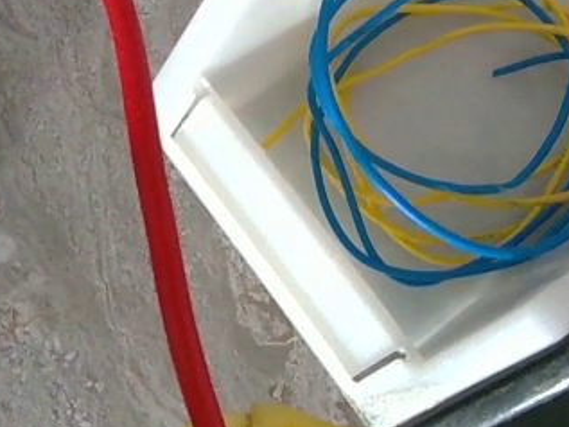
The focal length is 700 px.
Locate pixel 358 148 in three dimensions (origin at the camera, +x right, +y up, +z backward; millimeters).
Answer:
(20, 18, -198)

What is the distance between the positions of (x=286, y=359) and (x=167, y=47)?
4.71 inches

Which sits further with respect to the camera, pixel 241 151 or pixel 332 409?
pixel 332 409

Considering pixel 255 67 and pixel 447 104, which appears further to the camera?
pixel 447 104

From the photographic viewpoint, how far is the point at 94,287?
0.23 m

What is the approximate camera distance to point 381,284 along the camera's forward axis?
0.23 metres

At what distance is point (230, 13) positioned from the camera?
185mm

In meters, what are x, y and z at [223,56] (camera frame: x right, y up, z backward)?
(-0.018, 0.045, -0.200)

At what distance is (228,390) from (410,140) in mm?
105

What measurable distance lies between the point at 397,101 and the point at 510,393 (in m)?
0.12

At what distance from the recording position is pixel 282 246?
20.3cm

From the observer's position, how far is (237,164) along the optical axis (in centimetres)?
20.3

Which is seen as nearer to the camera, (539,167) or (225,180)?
(225,180)

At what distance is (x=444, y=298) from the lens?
22.9 centimetres

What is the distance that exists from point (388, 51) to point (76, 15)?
0.12 meters

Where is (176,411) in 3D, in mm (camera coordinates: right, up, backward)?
(-35, -64, -227)

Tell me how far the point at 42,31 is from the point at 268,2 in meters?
0.11

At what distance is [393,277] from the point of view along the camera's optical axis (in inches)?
8.51

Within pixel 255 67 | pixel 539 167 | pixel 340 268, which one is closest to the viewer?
pixel 340 268

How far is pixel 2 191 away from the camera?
0.24 meters

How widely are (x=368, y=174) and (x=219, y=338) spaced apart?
89 mm

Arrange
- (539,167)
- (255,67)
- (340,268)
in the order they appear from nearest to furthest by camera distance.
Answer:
(340,268) → (255,67) → (539,167)

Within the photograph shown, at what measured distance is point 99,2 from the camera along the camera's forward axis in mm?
258
